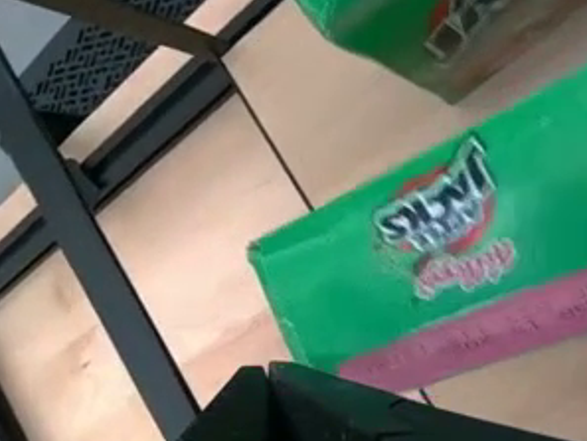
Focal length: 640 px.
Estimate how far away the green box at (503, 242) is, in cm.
10.5
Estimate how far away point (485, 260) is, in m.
0.104
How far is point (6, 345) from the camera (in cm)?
40.4
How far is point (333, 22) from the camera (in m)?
0.116
